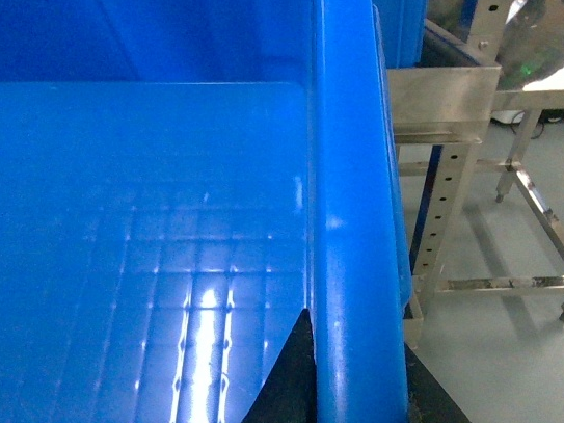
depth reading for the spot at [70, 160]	11 inches
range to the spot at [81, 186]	11 inches
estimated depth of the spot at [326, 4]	5 inches
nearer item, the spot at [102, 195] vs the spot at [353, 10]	the spot at [353, 10]
